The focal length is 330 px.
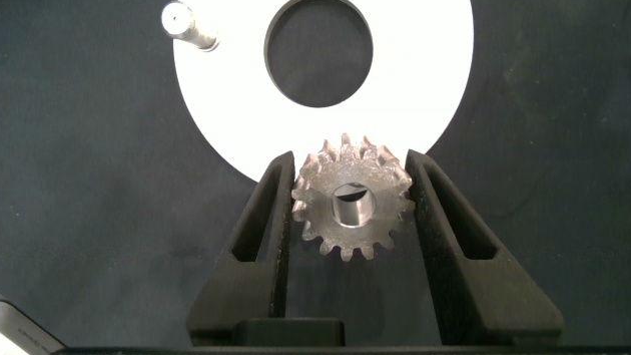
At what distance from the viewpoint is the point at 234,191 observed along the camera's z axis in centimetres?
17.2

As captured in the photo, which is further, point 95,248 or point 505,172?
point 95,248

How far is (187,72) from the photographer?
15.6cm

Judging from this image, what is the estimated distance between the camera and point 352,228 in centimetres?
10.8

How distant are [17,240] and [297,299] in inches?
6.65

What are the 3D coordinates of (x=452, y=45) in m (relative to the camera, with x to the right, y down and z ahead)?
(0.060, -0.058, 0.142)

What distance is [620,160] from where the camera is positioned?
150mm

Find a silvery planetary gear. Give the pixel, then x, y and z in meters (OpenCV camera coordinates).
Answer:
(352, 209), at (0.013, 0.011, 0.113)

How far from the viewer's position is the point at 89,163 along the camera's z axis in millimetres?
177

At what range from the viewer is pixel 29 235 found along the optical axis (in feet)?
0.626

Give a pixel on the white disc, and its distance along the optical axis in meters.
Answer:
(415, 77), 0.145 meters

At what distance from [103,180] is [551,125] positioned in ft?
0.753

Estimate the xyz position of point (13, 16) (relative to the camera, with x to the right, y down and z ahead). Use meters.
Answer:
(-0.151, -0.080, 0.164)

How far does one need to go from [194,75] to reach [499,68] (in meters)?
0.142

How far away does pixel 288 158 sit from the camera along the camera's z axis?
117mm

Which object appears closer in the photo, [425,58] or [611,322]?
[425,58]

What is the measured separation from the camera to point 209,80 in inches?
6.14

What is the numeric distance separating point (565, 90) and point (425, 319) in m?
0.133

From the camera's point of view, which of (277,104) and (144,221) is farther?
(144,221)
